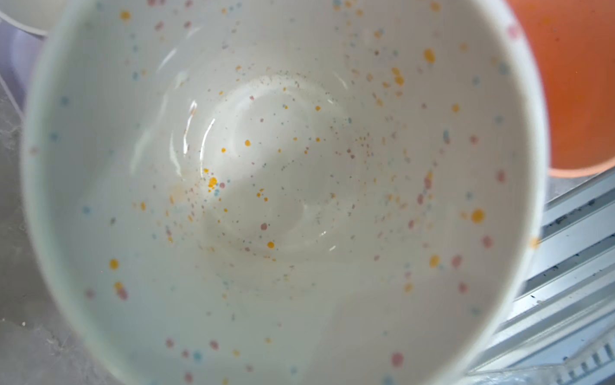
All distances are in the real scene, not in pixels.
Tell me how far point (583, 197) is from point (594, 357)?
0.12m

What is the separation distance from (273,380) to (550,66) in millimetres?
213

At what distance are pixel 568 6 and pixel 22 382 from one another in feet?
1.41

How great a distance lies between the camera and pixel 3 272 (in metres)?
0.21

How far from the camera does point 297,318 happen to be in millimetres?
89

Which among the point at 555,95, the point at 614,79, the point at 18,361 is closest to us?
the point at 614,79

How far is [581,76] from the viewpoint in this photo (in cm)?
16.8

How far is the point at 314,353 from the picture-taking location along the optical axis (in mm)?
75

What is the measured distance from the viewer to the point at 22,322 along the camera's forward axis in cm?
21.6

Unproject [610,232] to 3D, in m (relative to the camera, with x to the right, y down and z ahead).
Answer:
(0.232, 0.027, 0.251)

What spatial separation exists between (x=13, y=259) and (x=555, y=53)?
0.39 metres

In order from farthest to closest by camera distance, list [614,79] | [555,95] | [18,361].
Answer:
[18,361] > [555,95] > [614,79]

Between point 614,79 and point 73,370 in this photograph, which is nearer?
point 614,79

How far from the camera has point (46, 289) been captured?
0.21 meters

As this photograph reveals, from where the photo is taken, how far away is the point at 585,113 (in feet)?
0.54

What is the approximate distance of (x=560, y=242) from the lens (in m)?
0.25

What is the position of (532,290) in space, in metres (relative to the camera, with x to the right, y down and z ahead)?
(0.173, 0.070, 0.251)

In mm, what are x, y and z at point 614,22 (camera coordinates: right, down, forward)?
(144, -76, 147)

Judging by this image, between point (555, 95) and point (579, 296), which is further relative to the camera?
point (579, 296)

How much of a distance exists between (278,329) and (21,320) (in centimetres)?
25.7

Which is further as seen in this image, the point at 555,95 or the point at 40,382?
the point at 40,382

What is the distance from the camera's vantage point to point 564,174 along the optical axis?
0.14m

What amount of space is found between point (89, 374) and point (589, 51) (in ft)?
1.26
